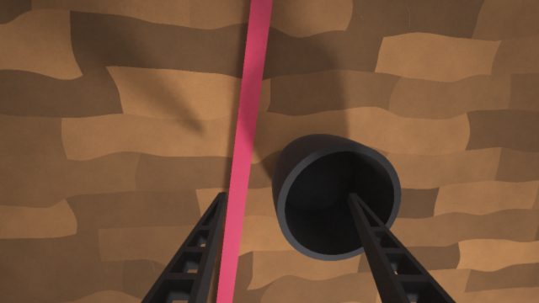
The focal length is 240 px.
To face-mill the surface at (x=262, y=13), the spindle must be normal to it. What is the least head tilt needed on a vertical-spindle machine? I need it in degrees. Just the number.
0

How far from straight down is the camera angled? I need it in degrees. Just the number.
16

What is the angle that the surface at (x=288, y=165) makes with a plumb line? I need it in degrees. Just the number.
1

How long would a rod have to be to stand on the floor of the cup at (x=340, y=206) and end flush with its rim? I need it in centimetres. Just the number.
4.2

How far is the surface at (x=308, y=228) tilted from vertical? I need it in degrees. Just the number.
4

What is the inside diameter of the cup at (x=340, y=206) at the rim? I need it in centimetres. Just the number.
5.7

